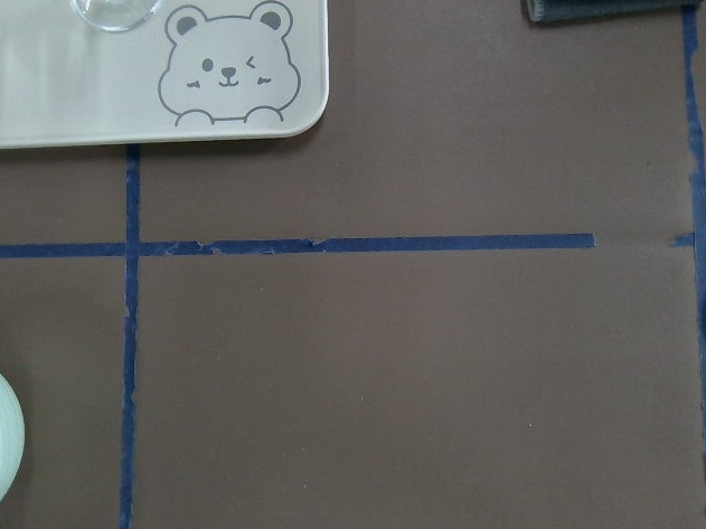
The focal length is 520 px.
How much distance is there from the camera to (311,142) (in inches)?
14.61

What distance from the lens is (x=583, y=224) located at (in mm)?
357

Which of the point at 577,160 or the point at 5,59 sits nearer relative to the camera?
the point at 577,160

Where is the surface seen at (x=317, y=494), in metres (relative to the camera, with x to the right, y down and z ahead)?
(-0.024, 0.158, 0.354)

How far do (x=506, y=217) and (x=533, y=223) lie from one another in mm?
19

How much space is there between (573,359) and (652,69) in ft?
0.693

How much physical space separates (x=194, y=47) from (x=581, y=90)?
0.280m

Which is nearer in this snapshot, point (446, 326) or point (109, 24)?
point (446, 326)

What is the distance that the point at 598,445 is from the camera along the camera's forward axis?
1.135ft

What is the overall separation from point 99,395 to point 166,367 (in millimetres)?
52

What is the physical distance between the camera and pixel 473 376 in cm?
35.4

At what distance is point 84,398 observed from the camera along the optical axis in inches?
14.46

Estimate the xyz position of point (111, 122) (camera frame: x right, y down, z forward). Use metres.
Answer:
(-0.176, -0.104, 0.378)

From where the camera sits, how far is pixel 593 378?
1.146 feet

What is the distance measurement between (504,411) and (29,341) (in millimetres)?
339

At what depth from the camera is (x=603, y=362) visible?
350 millimetres

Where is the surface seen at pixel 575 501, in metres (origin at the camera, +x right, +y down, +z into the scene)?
(0.149, 0.159, 0.344)

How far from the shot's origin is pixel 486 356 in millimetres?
354

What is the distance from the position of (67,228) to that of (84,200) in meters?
0.024

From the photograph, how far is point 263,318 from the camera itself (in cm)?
36.5
